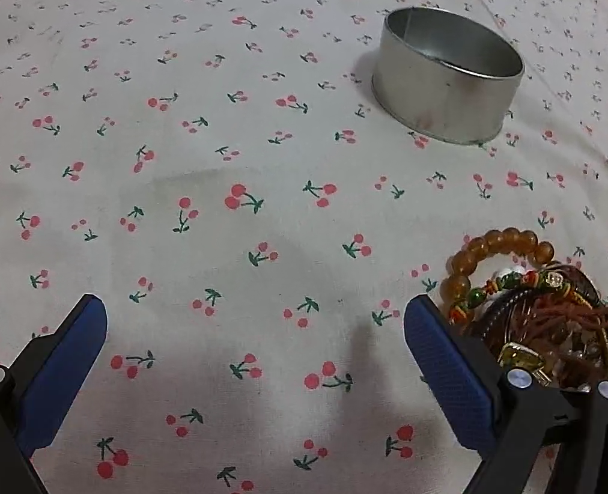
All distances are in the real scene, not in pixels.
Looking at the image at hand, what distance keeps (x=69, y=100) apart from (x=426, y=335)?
23.7 cm

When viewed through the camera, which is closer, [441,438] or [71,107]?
[441,438]

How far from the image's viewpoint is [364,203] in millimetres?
173

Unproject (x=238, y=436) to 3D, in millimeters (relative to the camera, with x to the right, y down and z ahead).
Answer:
(-22, 72, 125)

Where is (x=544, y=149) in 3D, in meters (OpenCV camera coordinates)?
(0.168, -0.058, 0.210)

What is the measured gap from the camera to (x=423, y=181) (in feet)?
0.600

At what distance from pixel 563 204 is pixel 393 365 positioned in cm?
14.5

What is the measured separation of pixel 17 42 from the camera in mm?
234

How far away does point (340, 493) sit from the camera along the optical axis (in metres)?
0.114

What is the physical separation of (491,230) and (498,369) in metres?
0.105

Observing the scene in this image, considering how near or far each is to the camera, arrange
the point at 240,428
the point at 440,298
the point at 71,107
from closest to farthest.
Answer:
the point at 240,428 → the point at 440,298 → the point at 71,107

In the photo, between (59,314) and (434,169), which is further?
(434,169)

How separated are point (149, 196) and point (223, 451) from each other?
12.5 centimetres

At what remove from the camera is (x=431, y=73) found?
0.179 metres

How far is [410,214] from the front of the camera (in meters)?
0.172

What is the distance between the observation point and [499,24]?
28.0cm

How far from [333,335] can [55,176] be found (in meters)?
0.169

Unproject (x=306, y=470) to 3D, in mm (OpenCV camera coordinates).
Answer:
(4, 83, 119)

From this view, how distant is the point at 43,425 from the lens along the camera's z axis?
0.201 feet

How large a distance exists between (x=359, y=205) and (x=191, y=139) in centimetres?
9.5

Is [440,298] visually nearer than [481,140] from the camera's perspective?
Yes

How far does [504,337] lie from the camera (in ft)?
0.406

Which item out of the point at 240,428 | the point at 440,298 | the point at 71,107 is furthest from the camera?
the point at 71,107
